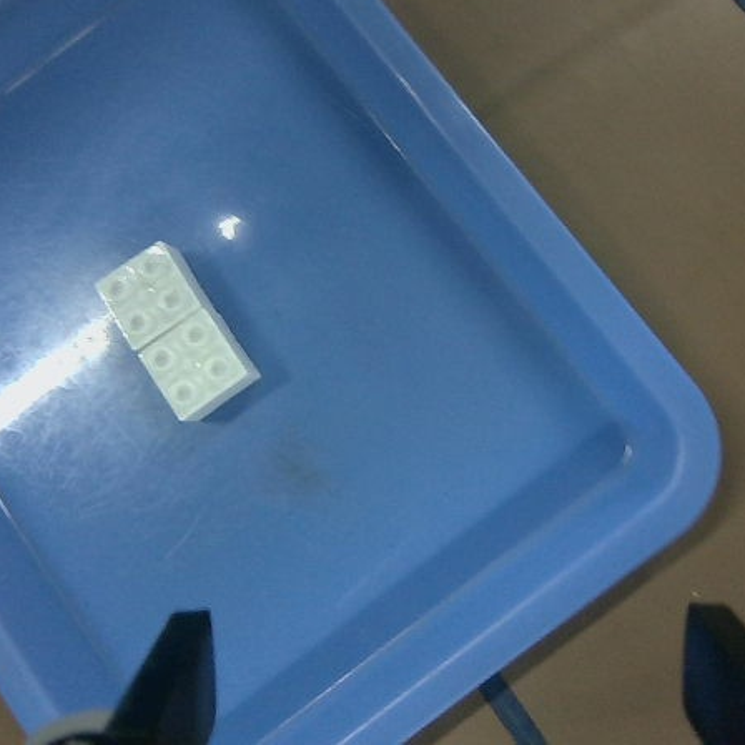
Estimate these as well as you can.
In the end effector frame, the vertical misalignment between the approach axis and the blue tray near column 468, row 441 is 0.5 centimetres up.
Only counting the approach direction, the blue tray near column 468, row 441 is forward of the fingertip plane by 14.2 centimetres.
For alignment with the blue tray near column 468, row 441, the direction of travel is right.
